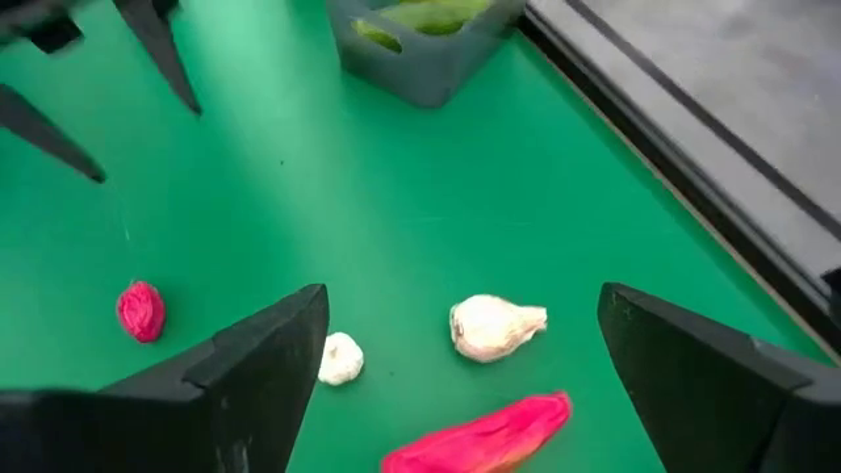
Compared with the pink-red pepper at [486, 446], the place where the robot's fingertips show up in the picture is higher.
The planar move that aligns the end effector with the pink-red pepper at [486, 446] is 2.7 cm to the right and 13.6 cm down.
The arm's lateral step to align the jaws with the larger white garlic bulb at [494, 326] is 3.6 cm to the right.
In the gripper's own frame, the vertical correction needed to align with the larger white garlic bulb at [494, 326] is 9.1 cm down.
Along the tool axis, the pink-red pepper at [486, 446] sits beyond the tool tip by 8.5 cm.
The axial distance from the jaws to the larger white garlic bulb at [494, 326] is 13.5 cm.
